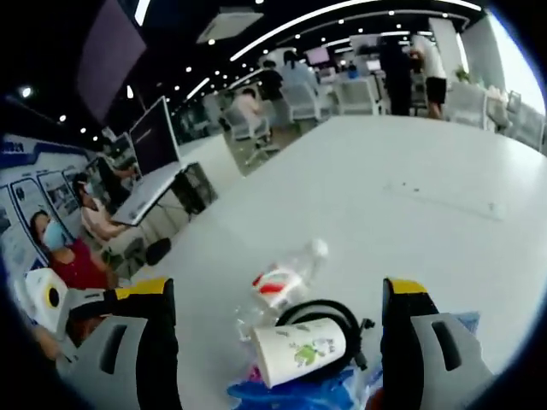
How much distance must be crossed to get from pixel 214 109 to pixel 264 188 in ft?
15.330

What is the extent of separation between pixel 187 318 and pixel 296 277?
213 mm

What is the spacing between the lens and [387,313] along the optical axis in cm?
6.8

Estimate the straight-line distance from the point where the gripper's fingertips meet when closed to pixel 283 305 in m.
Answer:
0.097

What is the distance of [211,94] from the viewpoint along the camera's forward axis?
3.929 m

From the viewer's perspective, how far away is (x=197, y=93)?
12.293ft

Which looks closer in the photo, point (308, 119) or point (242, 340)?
point (242, 340)

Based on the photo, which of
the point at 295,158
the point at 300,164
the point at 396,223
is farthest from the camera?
the point at 295,158

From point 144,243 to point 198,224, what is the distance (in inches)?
49.94

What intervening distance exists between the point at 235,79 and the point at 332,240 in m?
5.091

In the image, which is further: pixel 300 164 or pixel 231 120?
pixel 231 120

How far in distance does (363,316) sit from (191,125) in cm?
498.9

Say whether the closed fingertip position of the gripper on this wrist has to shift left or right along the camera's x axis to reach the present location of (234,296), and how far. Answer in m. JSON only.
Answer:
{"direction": "left", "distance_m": 0.079}

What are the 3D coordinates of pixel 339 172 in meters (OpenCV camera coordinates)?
(0.159, -0.076, 0.439)

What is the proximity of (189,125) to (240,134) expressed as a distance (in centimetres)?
251.3

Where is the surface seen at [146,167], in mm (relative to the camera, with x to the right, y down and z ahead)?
(-526, -137, 585)

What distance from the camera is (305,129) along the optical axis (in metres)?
2.699

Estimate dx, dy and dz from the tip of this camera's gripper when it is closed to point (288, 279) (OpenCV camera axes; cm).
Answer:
(0.2, 3.8, 7.5)

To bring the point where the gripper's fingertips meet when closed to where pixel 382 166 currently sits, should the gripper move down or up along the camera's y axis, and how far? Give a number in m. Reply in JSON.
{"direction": "up", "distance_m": 0.145}

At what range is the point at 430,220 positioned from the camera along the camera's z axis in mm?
226

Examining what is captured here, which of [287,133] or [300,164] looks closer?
[300,164]

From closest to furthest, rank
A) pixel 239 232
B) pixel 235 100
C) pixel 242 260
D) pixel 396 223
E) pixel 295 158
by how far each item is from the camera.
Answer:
pixel 396 223 < pixel 242 260 < pixel 239 232 < pixel 295 158 < pixel 235 100

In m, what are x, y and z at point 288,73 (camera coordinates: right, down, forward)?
(0.168, -1.905, 2.189)

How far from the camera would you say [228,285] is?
278 mm

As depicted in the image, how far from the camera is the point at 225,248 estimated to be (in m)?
0.359

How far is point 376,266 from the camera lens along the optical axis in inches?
8.52

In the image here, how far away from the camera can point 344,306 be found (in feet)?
0.605
